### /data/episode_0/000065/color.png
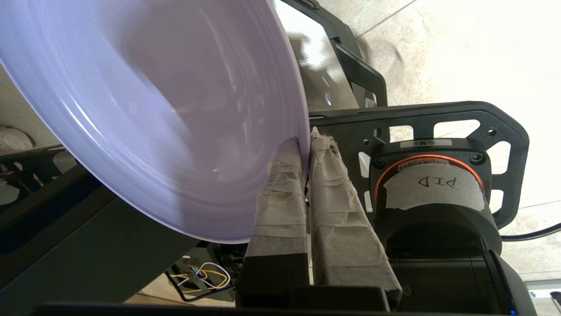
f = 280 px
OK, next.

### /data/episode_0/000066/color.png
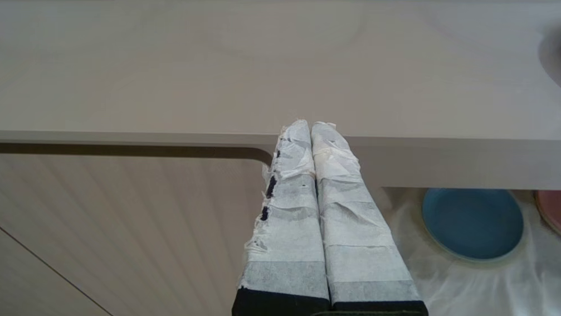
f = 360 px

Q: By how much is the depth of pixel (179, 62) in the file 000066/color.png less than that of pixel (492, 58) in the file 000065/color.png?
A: 155 mm
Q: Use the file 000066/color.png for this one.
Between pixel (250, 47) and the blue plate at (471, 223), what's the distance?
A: 574 mm
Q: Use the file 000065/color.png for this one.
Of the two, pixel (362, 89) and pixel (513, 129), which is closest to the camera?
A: Pixel (513, 129)
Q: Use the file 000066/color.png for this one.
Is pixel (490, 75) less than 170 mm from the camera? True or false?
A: False
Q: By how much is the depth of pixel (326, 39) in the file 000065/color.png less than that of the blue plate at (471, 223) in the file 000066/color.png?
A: 291 mm
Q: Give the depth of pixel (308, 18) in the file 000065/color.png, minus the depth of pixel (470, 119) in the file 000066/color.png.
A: 69 mm
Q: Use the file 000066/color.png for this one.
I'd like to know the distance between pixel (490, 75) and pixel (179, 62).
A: 341 mm
